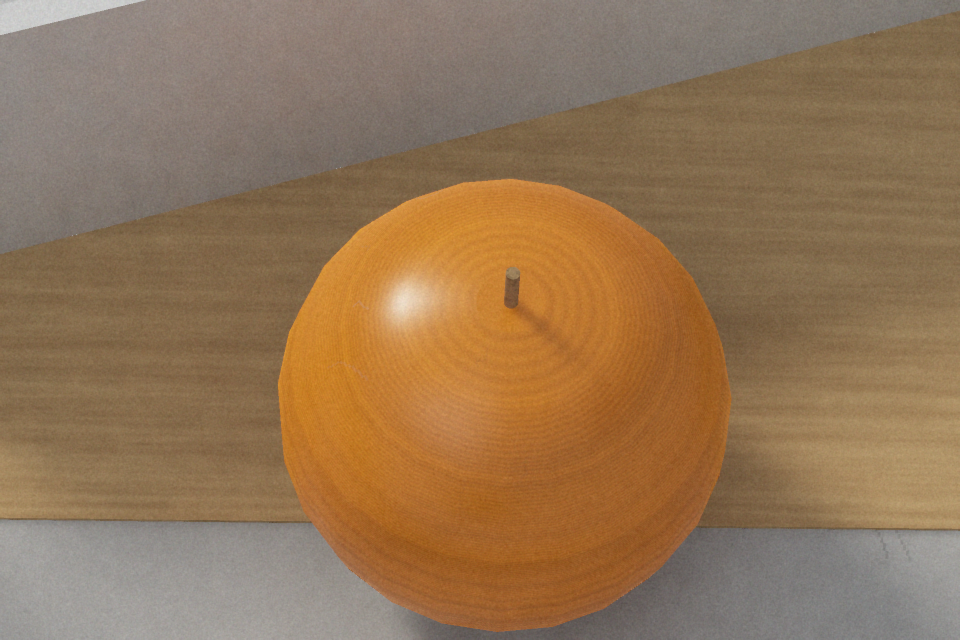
From where this photo was taken, how far away is the point at (x=448, y=25) in centimetres? Number only.
53.8
The point at (x=242, y=122) to the point at (x=206, y=447), how far in centimetres? Number only.
6.7
Please estimate how far the point at (x=351, y=365) lies from the point at (x=430, y=262). I need it in centimetres. Number only.
2.3
depth of the point at (x=42, y=126)
I need it in centimetres. Number only.
52.4
